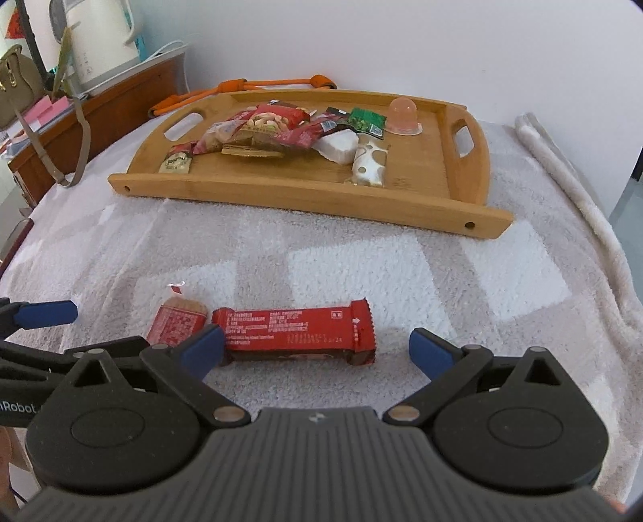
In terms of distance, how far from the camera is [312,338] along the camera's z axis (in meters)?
0.133

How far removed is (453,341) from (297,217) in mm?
144

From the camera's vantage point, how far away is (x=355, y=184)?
0.223 m

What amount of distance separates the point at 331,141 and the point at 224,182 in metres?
0.102

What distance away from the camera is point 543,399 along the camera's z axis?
0.168 feet

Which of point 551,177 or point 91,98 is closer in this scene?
point 551,177

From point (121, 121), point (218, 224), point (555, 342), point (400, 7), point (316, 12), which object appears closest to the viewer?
point (555, 342)

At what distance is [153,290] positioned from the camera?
19.8 centimetres

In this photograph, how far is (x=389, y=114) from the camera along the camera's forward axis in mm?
308

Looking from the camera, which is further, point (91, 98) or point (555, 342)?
point (91, 98)

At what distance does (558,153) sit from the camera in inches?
11.14

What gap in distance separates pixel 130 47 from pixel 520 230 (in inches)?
31.66

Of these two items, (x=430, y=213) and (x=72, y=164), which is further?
(x=72, y=164)

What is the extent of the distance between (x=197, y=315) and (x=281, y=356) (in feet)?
0.231

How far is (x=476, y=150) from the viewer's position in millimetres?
230

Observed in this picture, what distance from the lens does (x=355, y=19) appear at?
1.360 ft

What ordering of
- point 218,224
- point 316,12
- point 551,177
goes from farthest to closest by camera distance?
point 316,12, point 551,177, point 218,224

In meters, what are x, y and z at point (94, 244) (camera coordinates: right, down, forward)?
(-0.224, -0.013, 0.241)

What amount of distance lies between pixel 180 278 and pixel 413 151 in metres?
0.243

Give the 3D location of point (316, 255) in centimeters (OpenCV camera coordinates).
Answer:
(-0.1, -0.1, 20.5)

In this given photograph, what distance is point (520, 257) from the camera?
19.3 cm

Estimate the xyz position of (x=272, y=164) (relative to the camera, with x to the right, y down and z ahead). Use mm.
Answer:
(-43, -87, 270)

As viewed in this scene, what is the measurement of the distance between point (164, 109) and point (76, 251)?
0.418 metres
